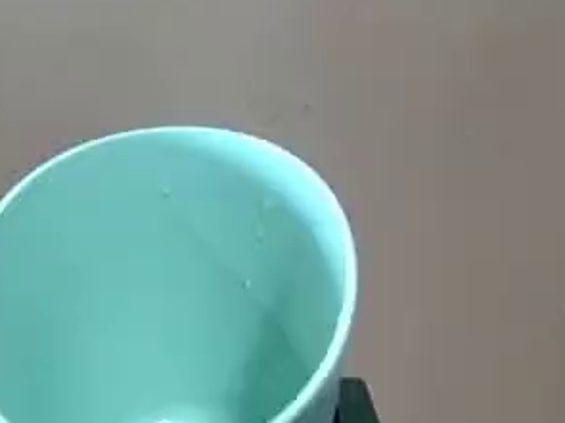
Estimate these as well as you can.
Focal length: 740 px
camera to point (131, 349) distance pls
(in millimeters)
168 mm.
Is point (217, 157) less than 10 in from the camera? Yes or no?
Yes.
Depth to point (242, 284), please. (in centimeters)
15.8 cm.
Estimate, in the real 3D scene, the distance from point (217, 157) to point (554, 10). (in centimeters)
40.0 cm.
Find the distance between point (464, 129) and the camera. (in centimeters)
37.9 cm.
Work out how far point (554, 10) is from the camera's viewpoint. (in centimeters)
47.4 cm.
